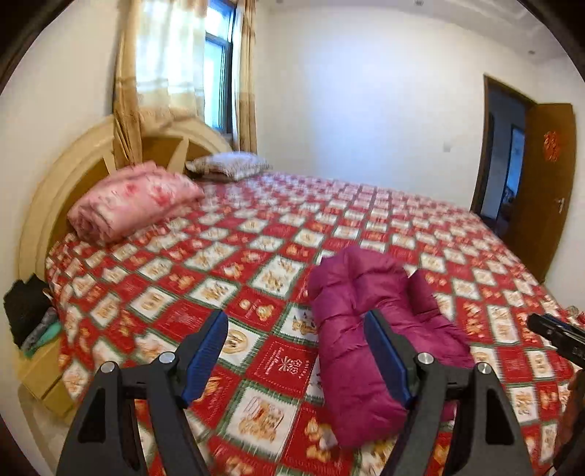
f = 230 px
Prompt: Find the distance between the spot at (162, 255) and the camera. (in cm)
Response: 55.2 cm.

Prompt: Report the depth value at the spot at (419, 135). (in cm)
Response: 182.8 cm.

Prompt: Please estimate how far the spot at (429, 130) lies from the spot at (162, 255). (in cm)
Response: 247.1 cm.

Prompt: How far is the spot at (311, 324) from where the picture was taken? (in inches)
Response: 15.1 in.

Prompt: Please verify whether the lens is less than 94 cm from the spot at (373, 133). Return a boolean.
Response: False

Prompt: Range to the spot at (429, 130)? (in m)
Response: 1.766 m.

